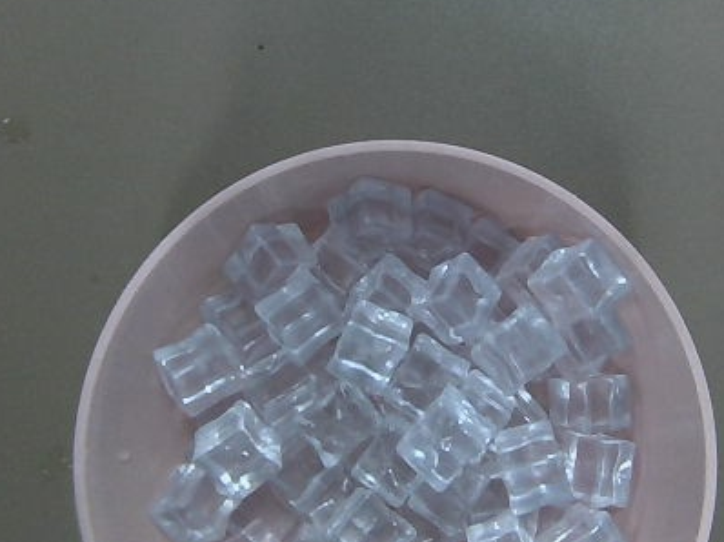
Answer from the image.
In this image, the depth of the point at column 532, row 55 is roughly 351 millimetres.
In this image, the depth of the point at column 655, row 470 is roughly 284 millimetres.
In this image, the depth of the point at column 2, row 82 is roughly 379 millimetres.
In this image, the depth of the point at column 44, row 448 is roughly 375 millimetres.
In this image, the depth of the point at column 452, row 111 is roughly 355 millimetres.
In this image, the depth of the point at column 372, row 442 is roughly 294 millimetres.
